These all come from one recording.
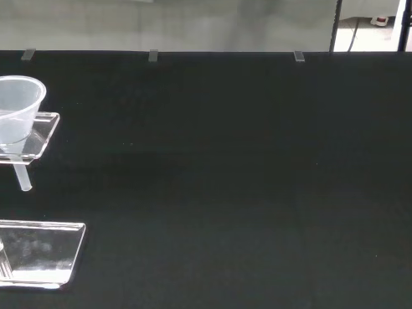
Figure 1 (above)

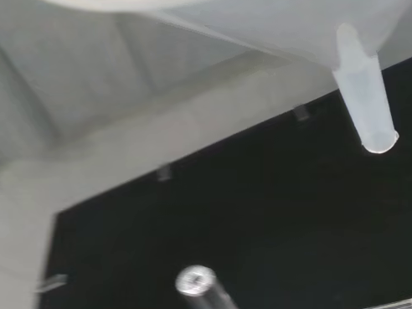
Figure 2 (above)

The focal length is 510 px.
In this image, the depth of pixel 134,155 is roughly 116 centimetres.
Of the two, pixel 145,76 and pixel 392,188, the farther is pixel 145,76.
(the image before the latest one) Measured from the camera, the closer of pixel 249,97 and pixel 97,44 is pixel 249,97.
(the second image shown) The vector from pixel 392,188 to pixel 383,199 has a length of 2 centimetres.
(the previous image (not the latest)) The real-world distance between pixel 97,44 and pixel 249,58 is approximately 49 centimetres.
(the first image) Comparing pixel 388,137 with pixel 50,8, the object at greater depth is pixel 50,8.
